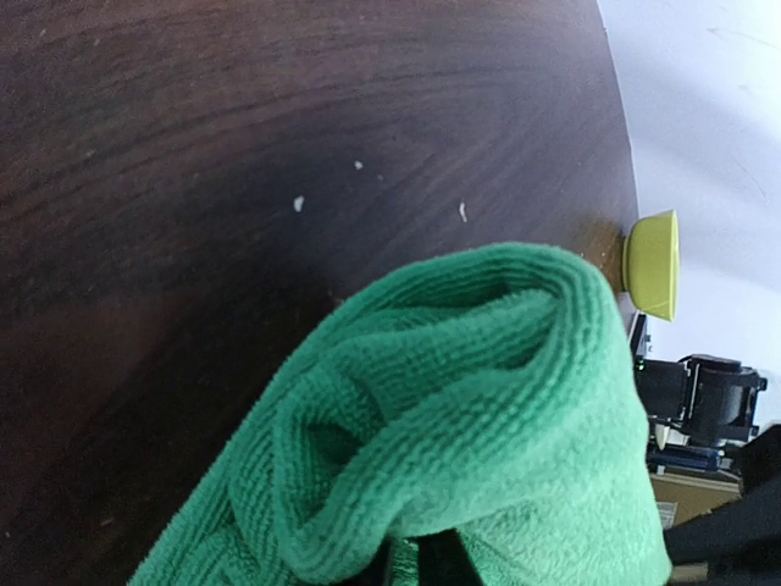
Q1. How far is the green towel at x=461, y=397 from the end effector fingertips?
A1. 5.6 centimetres

